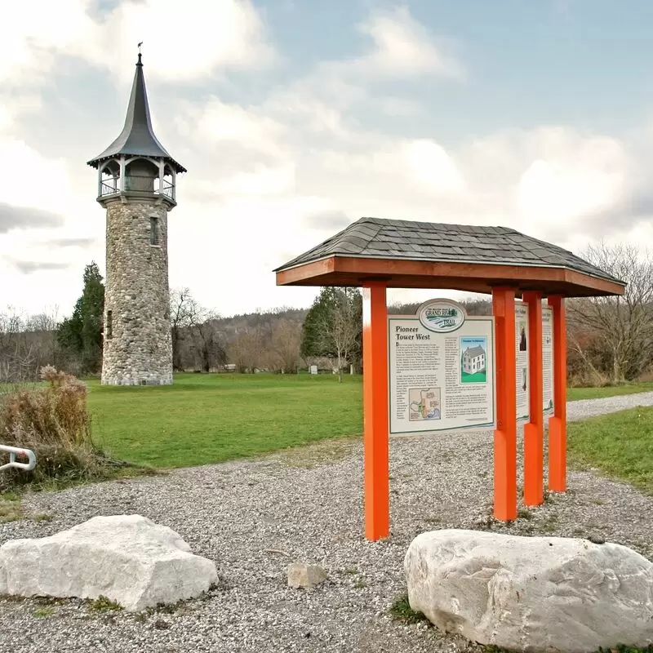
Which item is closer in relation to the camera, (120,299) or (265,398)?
(265,398)

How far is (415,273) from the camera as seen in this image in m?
5.52

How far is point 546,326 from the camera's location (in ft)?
24.2

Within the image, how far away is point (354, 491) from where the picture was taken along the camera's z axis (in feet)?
26.3

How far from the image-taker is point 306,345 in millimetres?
47875

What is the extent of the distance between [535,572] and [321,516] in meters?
3.58

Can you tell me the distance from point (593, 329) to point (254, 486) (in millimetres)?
29657

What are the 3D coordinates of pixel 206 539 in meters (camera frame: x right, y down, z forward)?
(-1.13, 2.01, 6.08)

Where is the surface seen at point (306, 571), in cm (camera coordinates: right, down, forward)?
(-15, 182, 477)

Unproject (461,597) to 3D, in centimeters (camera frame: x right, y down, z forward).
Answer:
(78, 157, 371)

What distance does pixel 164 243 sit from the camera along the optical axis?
33031 mm

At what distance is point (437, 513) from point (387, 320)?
2.36 m

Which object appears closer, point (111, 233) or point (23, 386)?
point (23, 386)

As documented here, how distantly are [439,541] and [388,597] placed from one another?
0.82 metres

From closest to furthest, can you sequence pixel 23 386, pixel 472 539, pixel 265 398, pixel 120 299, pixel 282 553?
pixel 472 539 → pixel 282 553 → pixel 23 386 → pixel 265 398 → pixel 120 299

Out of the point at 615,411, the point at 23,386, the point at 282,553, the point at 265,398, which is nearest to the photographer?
the point at 282,553

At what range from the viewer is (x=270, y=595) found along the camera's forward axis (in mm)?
4602

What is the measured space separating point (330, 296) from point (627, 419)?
33818 millimetres

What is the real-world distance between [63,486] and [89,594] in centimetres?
429

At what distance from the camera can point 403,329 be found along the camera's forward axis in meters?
5.88

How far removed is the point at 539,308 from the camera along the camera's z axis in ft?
22.5

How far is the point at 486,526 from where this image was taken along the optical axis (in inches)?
245

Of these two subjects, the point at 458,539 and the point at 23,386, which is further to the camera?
the point at 23,386
